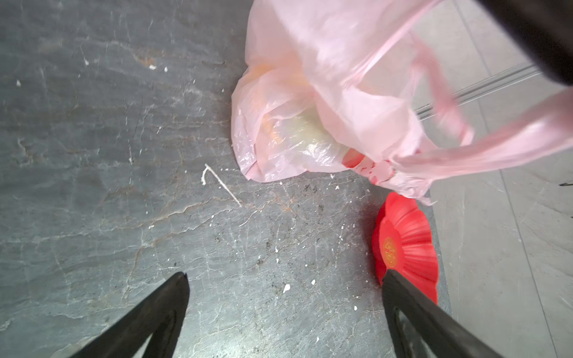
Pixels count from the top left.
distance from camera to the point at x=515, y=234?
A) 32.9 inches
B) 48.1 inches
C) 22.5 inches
C) 22.5 inches
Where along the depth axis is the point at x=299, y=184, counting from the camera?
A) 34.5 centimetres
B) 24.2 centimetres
A) 34.5 centimetres
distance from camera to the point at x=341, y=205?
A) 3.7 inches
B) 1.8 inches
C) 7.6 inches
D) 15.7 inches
D) 15.7 inches
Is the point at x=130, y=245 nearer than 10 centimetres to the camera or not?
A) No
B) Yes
A) No
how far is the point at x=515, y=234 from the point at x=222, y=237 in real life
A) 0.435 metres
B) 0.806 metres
B) 0.806 metres
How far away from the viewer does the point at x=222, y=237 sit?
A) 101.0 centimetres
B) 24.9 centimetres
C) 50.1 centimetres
B) 24.9 centimetres
